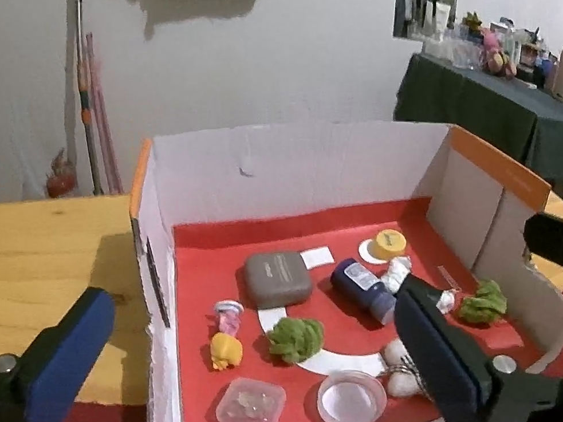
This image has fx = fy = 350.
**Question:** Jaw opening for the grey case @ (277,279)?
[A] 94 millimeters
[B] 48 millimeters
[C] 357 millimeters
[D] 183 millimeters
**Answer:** [B]

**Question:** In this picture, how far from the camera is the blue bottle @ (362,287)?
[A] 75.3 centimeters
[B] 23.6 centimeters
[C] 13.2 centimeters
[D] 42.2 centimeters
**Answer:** [B]

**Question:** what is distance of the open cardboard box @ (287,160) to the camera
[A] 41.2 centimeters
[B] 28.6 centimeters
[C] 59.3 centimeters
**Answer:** [B]

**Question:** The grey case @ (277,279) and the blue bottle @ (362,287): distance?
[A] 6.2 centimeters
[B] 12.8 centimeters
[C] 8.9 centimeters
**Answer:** [A]

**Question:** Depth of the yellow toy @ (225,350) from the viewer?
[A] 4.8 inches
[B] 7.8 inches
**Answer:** [B]

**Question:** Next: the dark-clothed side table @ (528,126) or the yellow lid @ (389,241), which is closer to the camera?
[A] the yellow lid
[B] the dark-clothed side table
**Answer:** [A]

